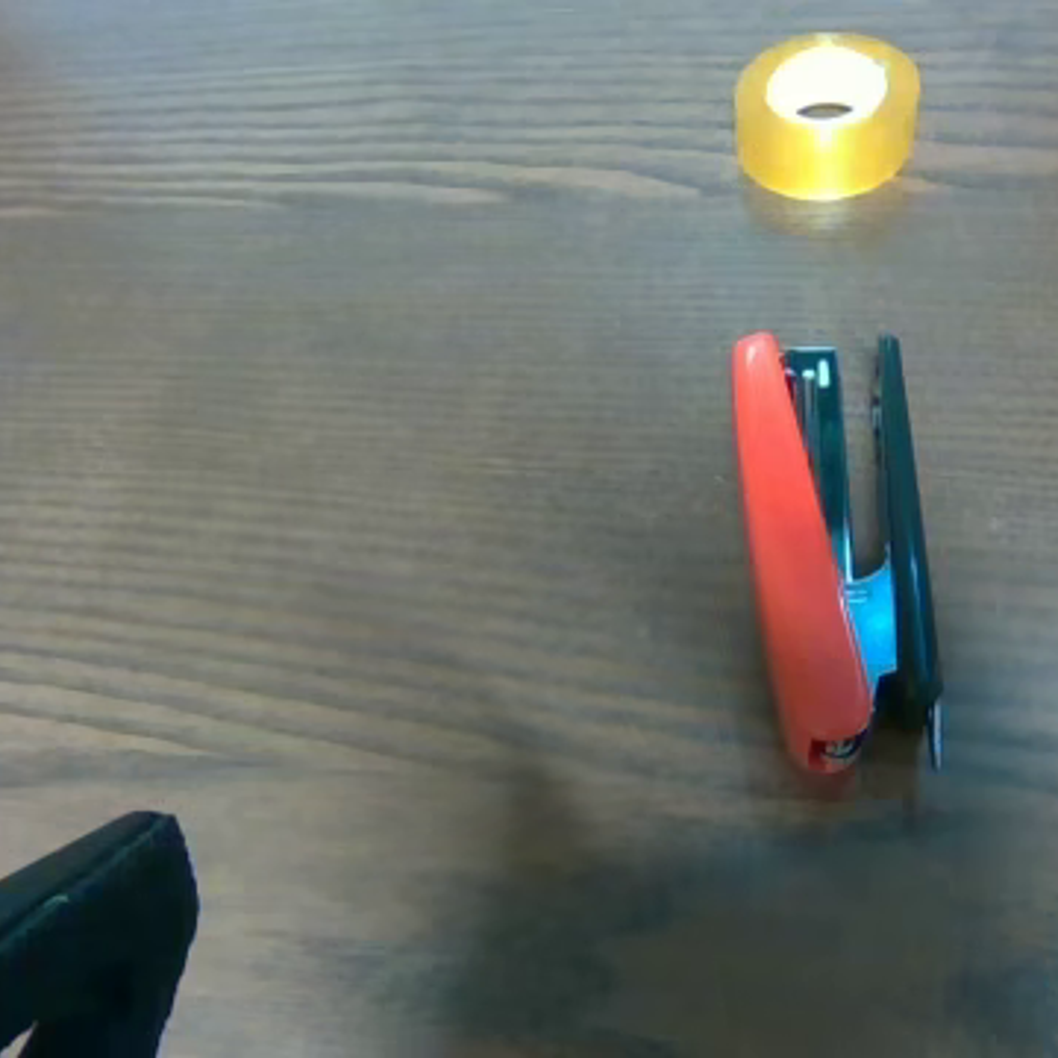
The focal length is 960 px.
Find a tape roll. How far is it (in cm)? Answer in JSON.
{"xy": [833, 86], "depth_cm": 27.6}
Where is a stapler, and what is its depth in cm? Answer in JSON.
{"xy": [844, 618], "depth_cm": 18.1}
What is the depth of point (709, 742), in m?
0.196
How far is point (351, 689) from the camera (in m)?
0.213
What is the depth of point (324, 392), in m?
0.262
